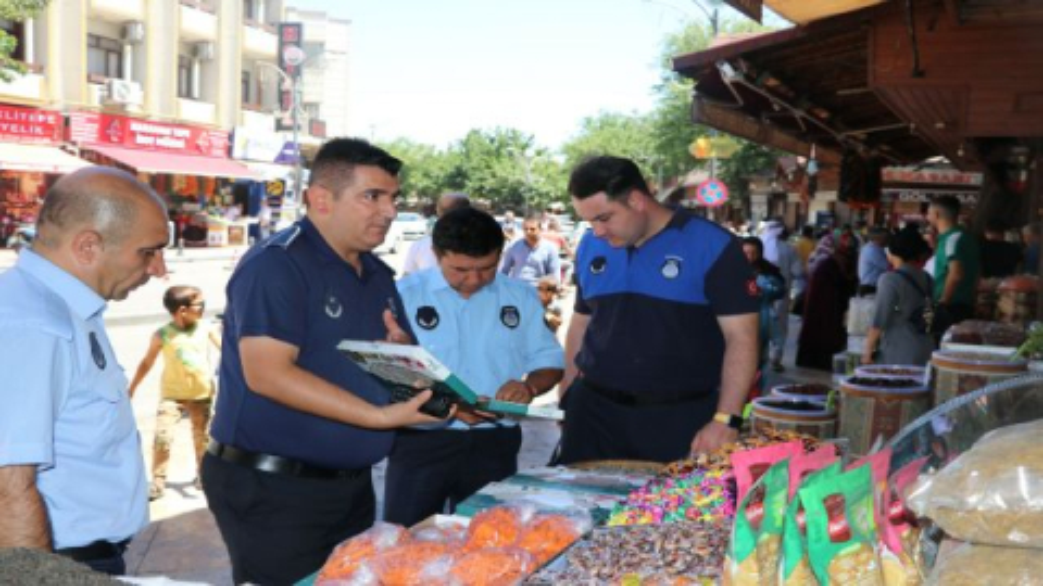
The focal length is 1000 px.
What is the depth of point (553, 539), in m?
2.494
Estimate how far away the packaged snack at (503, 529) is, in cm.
253.7
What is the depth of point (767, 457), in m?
2.340
